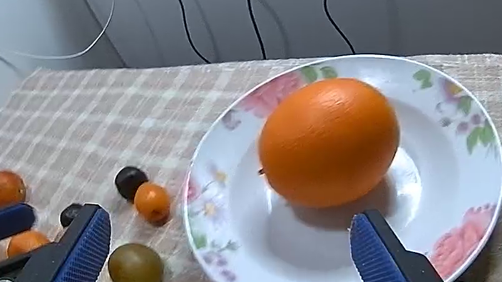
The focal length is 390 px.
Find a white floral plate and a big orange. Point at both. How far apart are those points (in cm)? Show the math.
White floral plate: at (463, 249), depth ≈ 13.7 cm
Big orange: at (330, 142), depth ≈ 17.3 cm
Difference in the image plane ≈ 7.1 cm
Depth difference = 17.3 - 13.7 = 3.6 cm
Straight-line distance = √(difference in the image plane² + depth difference²) = √(7.1² + 3.6²) = 8.0 cm
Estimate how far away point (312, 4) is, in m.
0.484
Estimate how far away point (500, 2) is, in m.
0.360
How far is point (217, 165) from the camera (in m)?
0.234
